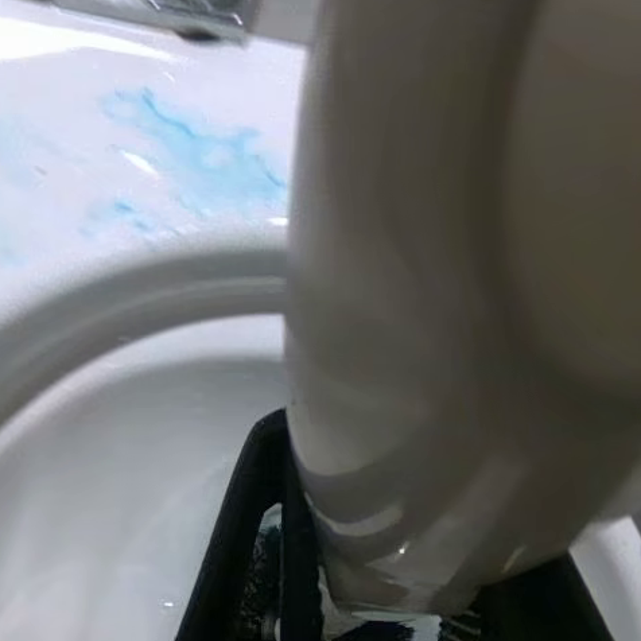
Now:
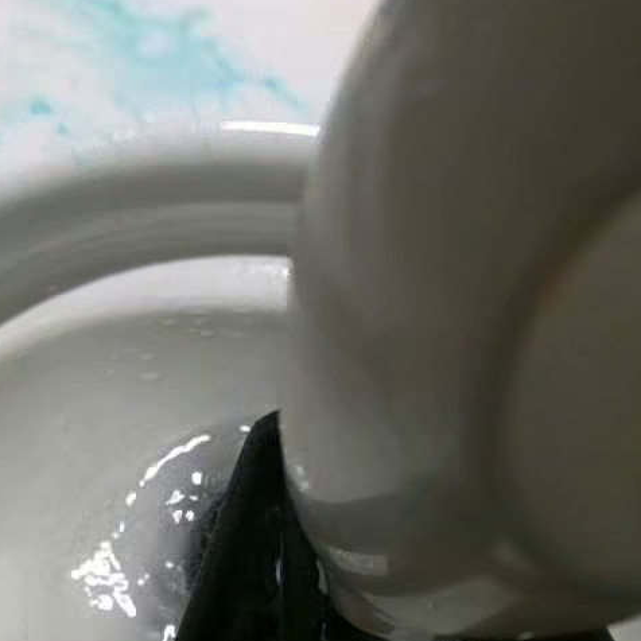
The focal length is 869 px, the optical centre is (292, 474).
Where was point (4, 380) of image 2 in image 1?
[78, 417]
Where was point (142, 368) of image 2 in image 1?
[192, 406]
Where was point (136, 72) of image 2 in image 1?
[199, 179]
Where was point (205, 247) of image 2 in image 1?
[249, 309]
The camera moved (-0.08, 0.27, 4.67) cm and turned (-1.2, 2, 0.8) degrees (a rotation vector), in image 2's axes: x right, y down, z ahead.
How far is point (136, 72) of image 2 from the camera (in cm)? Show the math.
In image 1: (199, 179)
Lens distortion: small
Without the rotation = (199, 179) rotated by (1.2, -2, -0.8) degrees = (163, 159)
Disparity in y = 159 − 72 = 87 px
Pixels from centre = 159 − 474 = -315 px
Depth = (focal length × move down − pixels from centre × move ahead) ÷ disparity = (869 × 0.27 − (-315) × 4.67) ÷ 87 = (234.63 − (-1471.05)) ÷ 87 = 1705.68 ÷ 87 = 19.6 cm
